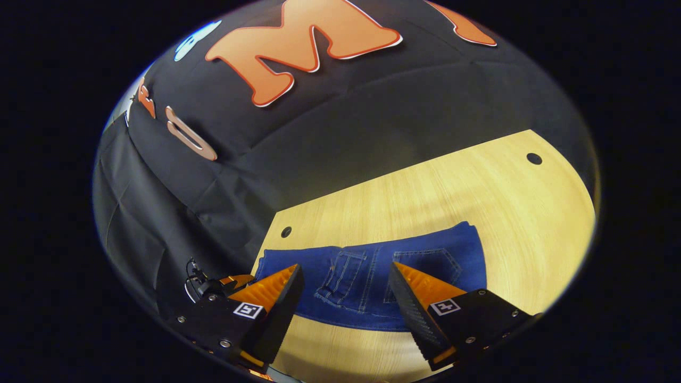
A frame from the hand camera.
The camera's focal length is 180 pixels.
Depth estimate for the wooden table at pixel (425, 191), please. A rough figure will do. Reply in plain English. Answer: Approximately 393 mm.
How far off is the surface at (423, 82) from whoever took this picture? A rough figure will do. Reply in plain English. Answer: 263 mm.
Find the jeans. Give the pixel, then the depth in millimeters. Answer: (372, 276), 256 mm
